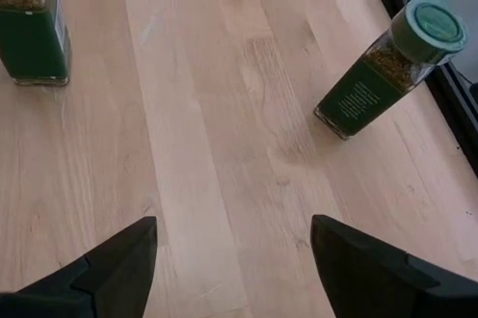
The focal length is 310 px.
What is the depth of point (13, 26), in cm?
19.1
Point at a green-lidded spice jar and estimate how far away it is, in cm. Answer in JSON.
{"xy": [425, 37], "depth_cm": 18.6}
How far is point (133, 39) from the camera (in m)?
0.28
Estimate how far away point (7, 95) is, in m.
0.24
